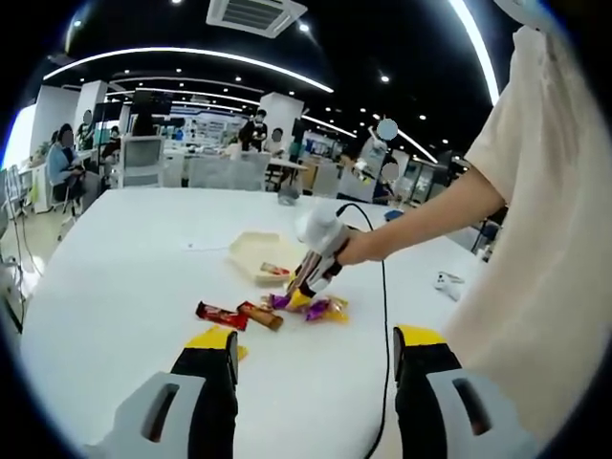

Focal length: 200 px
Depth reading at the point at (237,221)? 71.0 centimeters
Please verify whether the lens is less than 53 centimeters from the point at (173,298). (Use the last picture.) yes
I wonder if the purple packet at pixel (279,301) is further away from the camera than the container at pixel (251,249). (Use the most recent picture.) no
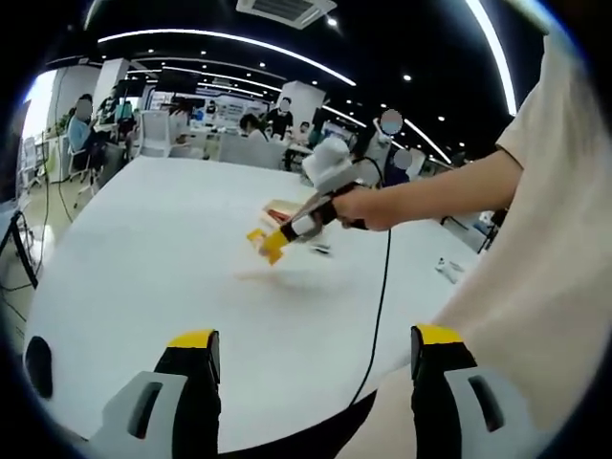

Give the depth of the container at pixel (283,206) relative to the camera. 67.8 centimeters
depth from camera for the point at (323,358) 27.2 centimeters
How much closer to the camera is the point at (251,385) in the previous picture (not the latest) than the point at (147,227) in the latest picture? 14.5 centimeters
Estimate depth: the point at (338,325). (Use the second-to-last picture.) 38.7 centimeters
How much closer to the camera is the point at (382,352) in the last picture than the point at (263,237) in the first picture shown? 28.5 centimeters
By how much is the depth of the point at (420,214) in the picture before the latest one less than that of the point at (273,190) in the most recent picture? 56.8 centimeters
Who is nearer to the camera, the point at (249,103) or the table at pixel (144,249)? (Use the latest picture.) the table at pixel (144,249)
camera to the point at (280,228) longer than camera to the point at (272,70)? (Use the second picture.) no
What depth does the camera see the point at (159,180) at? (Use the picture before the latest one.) 143.5 centimeters
